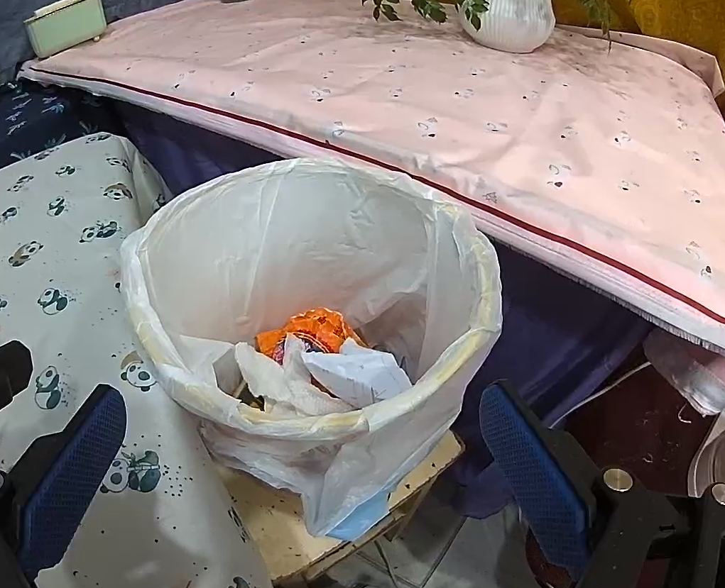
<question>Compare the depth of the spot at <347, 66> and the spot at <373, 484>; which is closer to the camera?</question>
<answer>spot at <373, 484></answer>
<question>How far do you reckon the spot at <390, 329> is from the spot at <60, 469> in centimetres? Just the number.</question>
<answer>38.8</answer>
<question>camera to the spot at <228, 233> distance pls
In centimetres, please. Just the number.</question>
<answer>37.2</answer>
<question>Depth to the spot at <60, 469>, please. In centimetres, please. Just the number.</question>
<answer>6.7</answer>
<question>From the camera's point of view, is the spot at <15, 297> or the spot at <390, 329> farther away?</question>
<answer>spot at <390, 329></answer>
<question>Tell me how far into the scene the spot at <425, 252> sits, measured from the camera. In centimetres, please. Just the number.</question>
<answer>36.2</answer>
